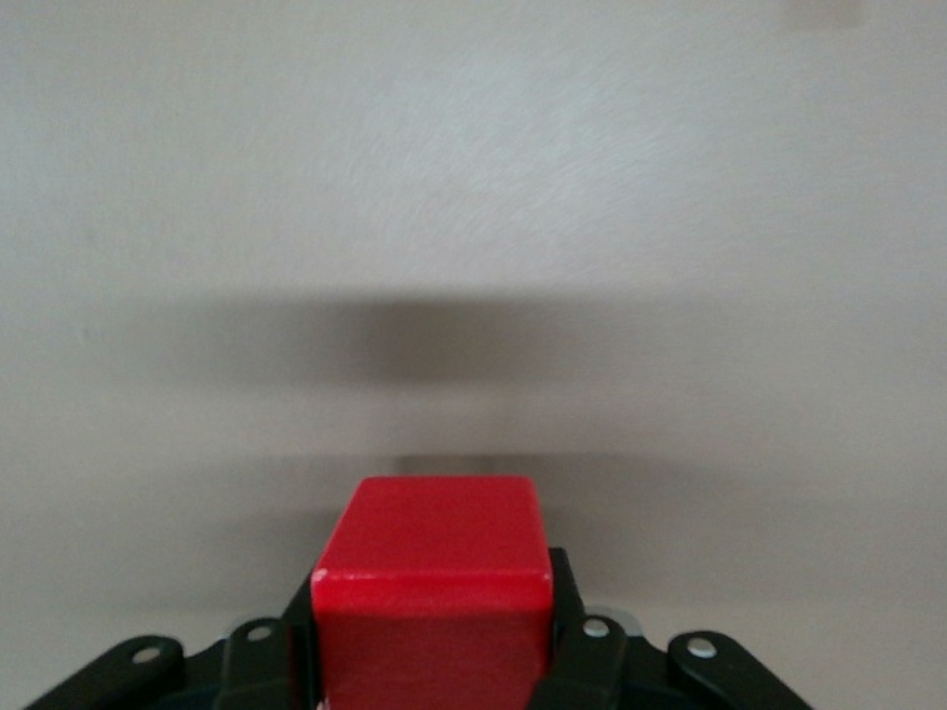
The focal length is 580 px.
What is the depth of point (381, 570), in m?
0.118
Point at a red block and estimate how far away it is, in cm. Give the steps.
Position in the image: (432, 576)
Edges: (312, 593), (551, 593)
Apparent span = 551 - 312 = 239 px
Actual span ≈ 4.9 cm
Distance from the camera = focal length · actual span / apparent span = 580 · 4.9 / 239 = 11.9 cm
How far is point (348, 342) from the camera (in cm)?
18.3
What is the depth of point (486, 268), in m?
0.179
